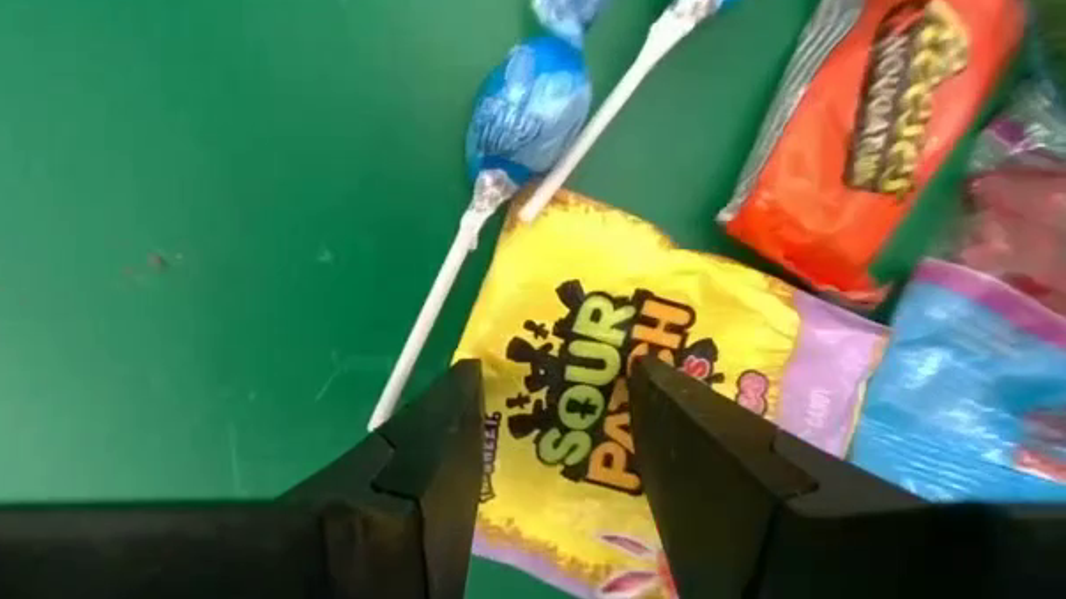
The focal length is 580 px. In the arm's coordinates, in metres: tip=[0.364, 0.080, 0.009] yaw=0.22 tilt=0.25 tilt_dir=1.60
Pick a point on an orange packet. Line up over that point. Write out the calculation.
Orange packet: pixel (872, 122)
Where the gripper would land: (554, 397)
Offset right in the image ~ 0.054 m
Offset up in the image ~ 0.050 m
Image right, in the arm's axes = (cos(yaw), sin(yaw)) = (cos(0.22), sin(0.22)) = (0.976, 0.218)
Image up, in the arm's axes = (-sin(yaw), cos(yaw)) = (-0.218, 0.976)
Move = offset right * image right + offset up * image up = 0.054 * (0.976, 0.218) + 0.050 * (-0.218, 0.976) = (0.042, 0.061) m
Goal = tip + move = (0.364, 0.080) + (0.042, 0.061) = (0.406, 0.141) m
Distance to move = sqrt(0.042**2 + 0.061**2) = 0.074 m
Already lined up (within 0.02 m)? 0.074 >= 0.02, so no
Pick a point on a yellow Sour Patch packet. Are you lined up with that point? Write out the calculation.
Yellow Sour Patch packet: pixel (594, 366)
Where the gripper would land: (554, 397)
Offset right in the image ~ 0.007 m
Offset up in the image ~ 0.007 m
Image right, in the arm's axes = (cos(yaw), sin(yaw)) = (cos(0.22), sin(0.22)) = (0.976, 0.218)
Image up, in the arm's axes = (-sin(yaw), cos(yaw)) = (-0.218, 0.976)
Move = offset right * image right + offset up * image up = 0.007 * (0.976, 0.218) + 0.007 * (-0.218, 0.976) = (0.005, 0.008) m
Goal = tip + move = (0.364, 0.080) + (0.005, 0.008) = (0.369, 0.088) m
Distance to move = sqrt(0.005**2 + 0.008**2) = 0.009 m
Lined up (within 0.02 m)? 0.009 < 0.02, so yes
